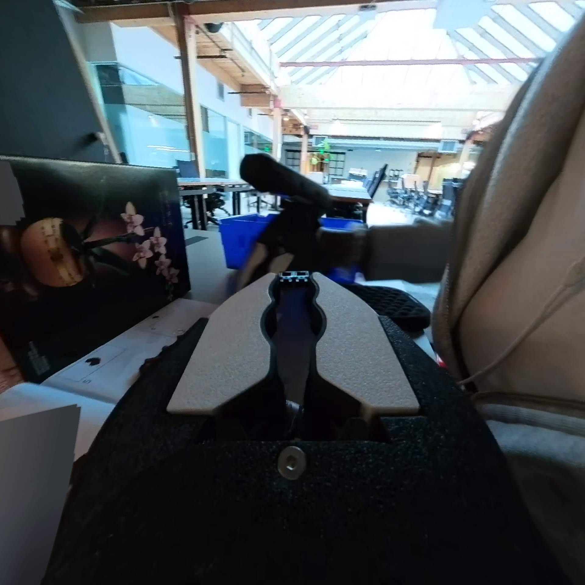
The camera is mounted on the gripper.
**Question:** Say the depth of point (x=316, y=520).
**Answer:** 1.7 inches

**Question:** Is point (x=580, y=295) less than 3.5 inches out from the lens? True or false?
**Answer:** False

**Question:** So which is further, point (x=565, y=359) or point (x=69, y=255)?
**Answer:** Point (x=69, y=255)

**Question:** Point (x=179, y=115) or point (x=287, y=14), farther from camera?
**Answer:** Point (x=179, y=115)

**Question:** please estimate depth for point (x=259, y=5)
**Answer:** 124.0 inches

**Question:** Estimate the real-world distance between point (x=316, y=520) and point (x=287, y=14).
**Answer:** 189.7 inches

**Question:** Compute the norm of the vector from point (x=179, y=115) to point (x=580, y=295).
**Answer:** 226.9 inches

